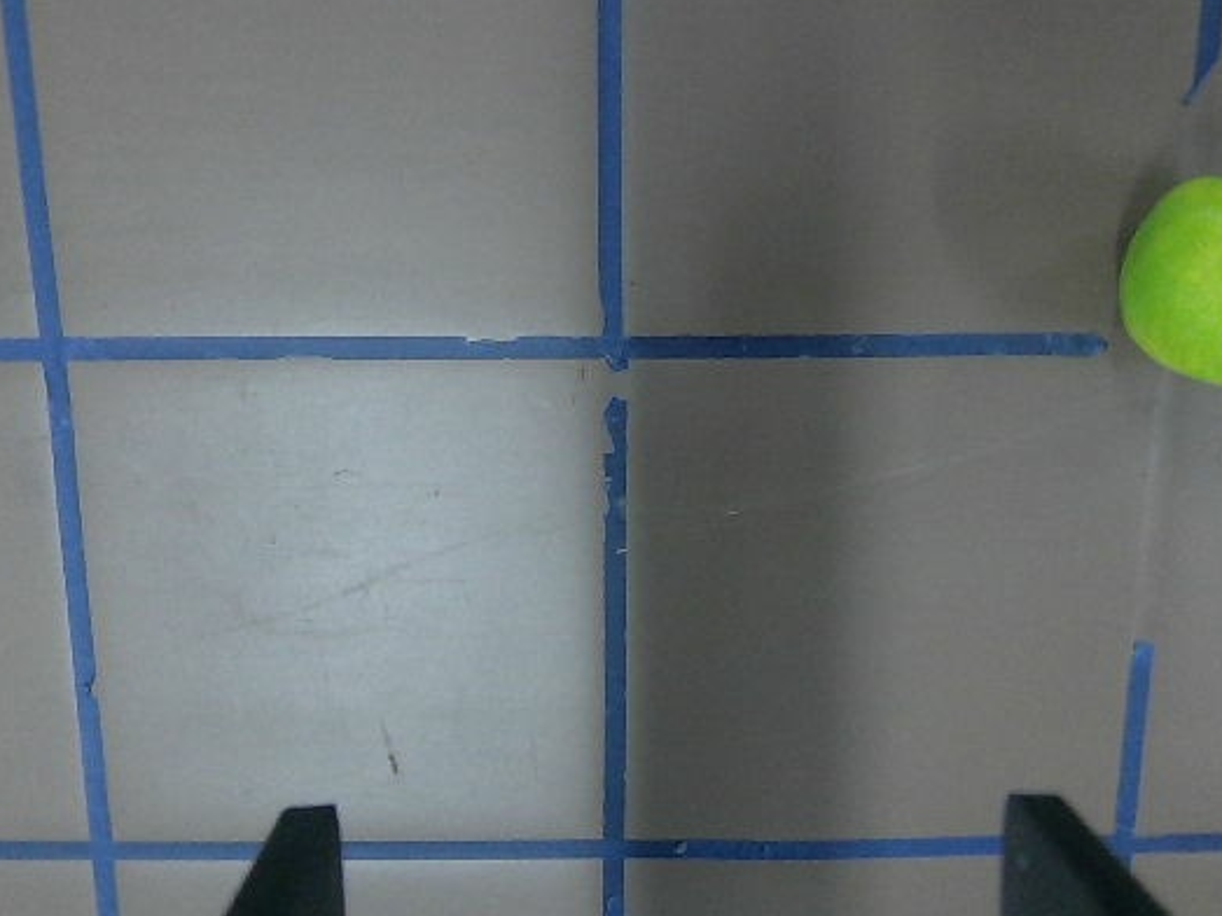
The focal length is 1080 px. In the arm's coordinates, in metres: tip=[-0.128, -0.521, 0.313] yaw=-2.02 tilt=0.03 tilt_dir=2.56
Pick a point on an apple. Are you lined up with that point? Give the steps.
Apple: at (1220, 276)
Going straight down, the gripper lands at: (618, 461)
Gap right in the image ~ 0.224 m
Gap up in the image ~ 0.075 m
Image right, in the arm's axes = (cos(yaw), sin(yaw)) = (cos(-2.02), sin(-2.02)) = (-0.434, -0.901)
Image up, in the arm's axes = (-sin(yaw), cos(yaw)) = (0.901, -0.434)
Move = gap right * image right + gap up * image up = 0.224 * (-0.434, -0.901) + 0.075 * (0.901, -0.434) = (-0.030, -0.234) m
Goal = tip + move = (-0.128, -0.521) + (-0.030, -0.234) = (-0.158, -0.755) m
Distance to move = sqrt((-0.030)**2 + (-0.234)**2) = 0.236 m
Lined up (within 0.02 m)? 0.236 >= 0.02, so no
